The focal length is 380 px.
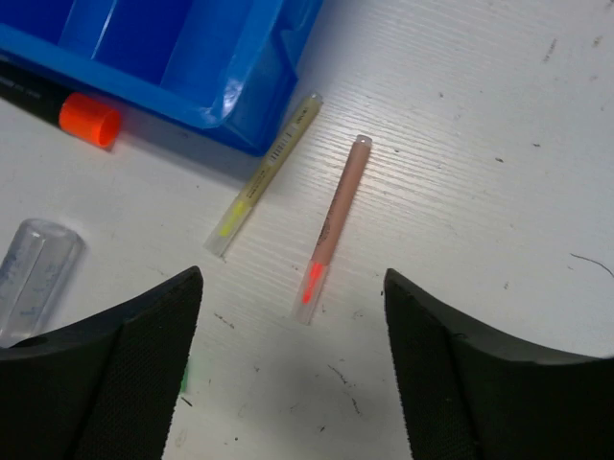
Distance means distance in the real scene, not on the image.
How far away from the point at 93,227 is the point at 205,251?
0.08 metres

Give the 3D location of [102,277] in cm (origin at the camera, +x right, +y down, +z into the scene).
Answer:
(-14.1, 2.9, 25.6)

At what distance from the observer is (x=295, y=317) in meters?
0.23

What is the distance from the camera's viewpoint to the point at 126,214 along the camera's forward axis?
9.97 inches

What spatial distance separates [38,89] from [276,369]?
24.3 cm

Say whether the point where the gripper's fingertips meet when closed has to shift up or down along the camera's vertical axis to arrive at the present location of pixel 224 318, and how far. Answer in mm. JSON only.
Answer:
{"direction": "down", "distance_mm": 37}

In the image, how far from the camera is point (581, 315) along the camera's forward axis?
0.692ft

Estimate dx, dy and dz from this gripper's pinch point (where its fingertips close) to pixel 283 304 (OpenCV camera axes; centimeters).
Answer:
(-0.9, 2.6, 8.7)

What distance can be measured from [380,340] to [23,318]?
0.23m

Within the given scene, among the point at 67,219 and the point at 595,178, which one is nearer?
the point at 595,178

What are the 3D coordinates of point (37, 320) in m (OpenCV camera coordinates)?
(-0.185, 0.058, 0.255)

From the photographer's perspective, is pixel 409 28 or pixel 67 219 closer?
pixel 409 28

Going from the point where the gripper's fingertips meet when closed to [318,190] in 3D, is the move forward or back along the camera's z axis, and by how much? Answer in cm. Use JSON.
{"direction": "forward", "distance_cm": 8.4}

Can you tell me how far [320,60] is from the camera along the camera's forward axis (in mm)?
233

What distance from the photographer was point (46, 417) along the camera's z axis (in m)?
0.06

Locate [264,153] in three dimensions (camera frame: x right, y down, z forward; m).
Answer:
(-0.026, -0.050, 0.231)

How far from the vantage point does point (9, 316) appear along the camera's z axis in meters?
0.24

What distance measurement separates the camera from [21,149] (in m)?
0.27

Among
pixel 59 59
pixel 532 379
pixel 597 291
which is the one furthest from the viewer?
pixel 597 291

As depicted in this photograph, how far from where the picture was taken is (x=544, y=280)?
21.4 centimetres

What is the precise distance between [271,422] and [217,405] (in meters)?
0.04

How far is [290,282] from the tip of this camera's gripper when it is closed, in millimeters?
87

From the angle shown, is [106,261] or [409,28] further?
[106,261]

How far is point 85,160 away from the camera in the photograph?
0.846ft

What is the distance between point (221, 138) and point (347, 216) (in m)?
0.09

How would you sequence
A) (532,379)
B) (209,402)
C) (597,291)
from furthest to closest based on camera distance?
(209,402) → (597,291) → (532,379)

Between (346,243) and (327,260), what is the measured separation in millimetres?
16
